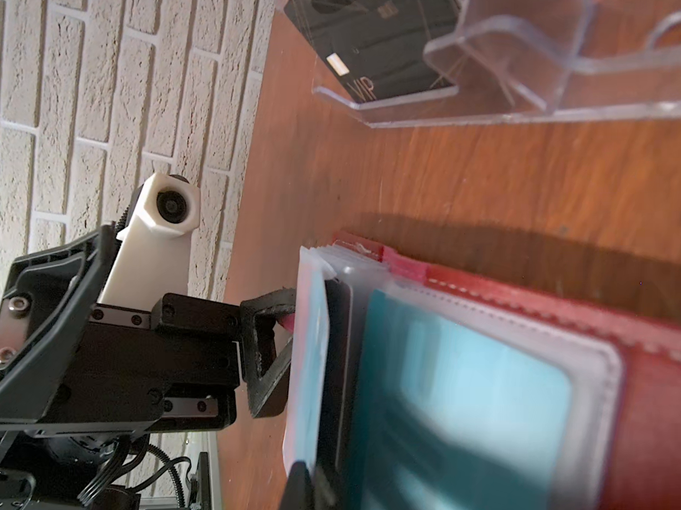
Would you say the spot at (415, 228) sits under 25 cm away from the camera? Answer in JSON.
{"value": true}
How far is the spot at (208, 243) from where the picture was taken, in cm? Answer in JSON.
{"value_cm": 63.2}
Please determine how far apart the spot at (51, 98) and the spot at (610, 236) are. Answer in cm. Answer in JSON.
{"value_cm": 66.6}
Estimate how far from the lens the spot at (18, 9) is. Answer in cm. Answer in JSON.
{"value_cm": 47.7}
